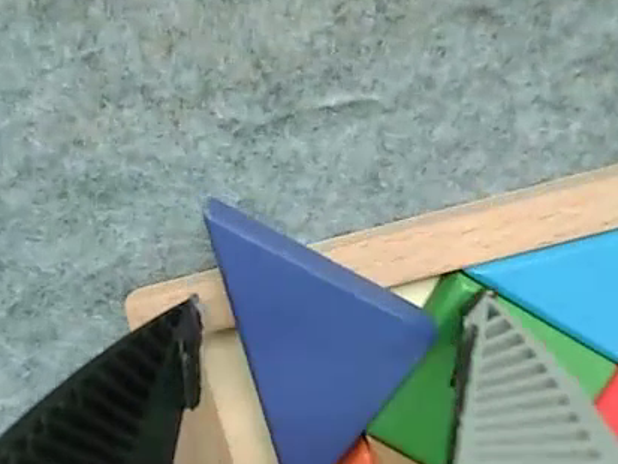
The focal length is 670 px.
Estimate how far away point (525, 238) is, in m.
0.123
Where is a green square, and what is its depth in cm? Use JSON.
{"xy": [416, 421], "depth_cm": 12.8}
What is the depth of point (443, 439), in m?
0.129
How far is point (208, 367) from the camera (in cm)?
13.5
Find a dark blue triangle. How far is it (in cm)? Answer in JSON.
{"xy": [332, 340], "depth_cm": 12.2}
